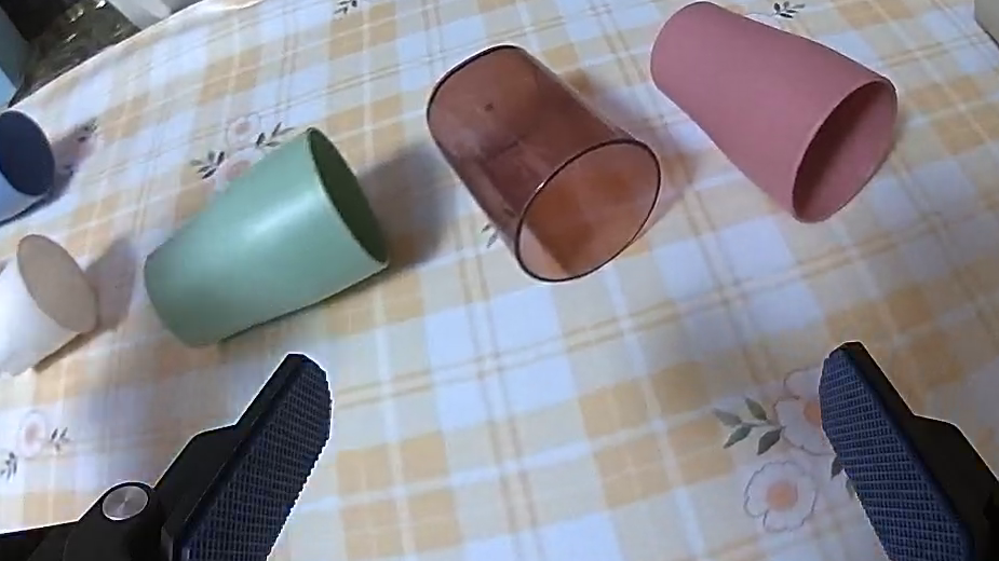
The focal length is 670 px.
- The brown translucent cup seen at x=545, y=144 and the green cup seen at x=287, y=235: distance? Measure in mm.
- 114 mm
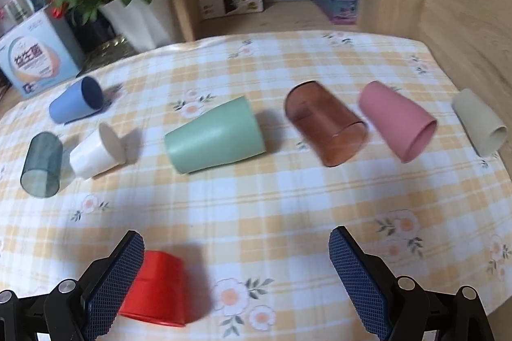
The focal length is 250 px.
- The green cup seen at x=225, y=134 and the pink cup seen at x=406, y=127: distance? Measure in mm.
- 217 mm
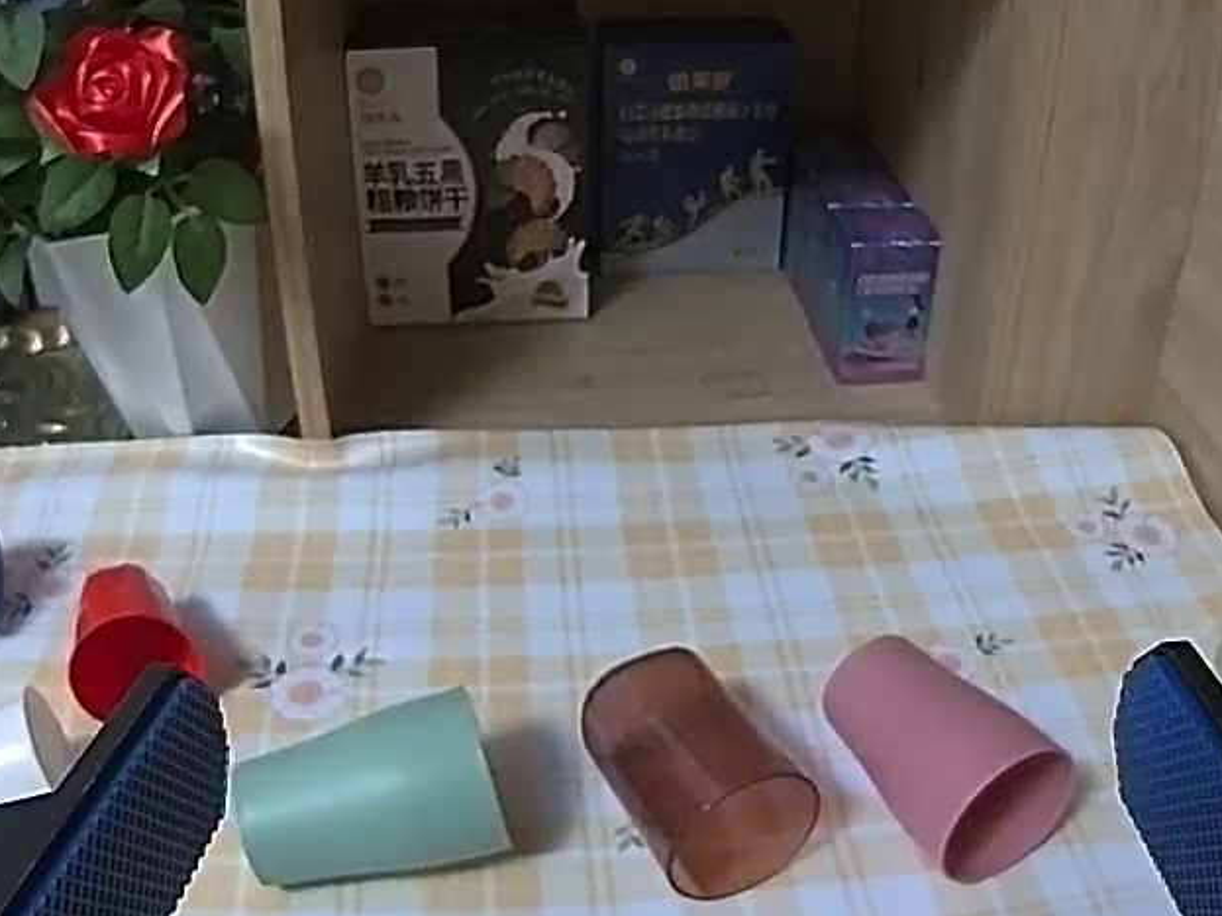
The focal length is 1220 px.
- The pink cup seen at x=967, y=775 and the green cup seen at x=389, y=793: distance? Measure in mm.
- 230 mm
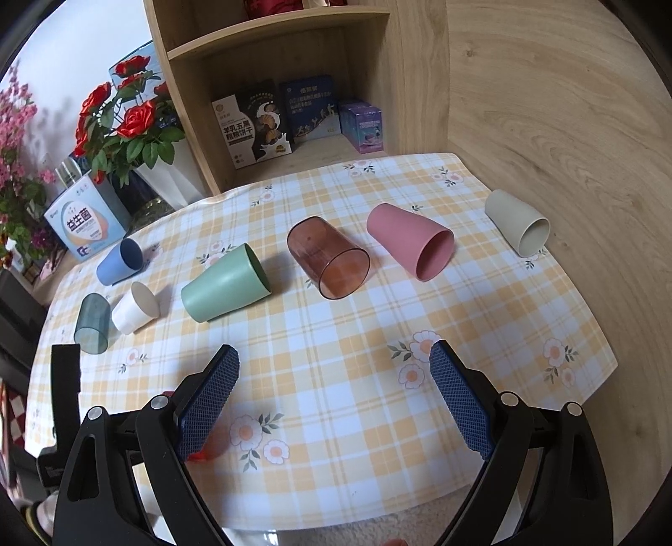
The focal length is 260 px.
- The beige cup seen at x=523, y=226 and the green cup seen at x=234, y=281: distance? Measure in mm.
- 383 mm
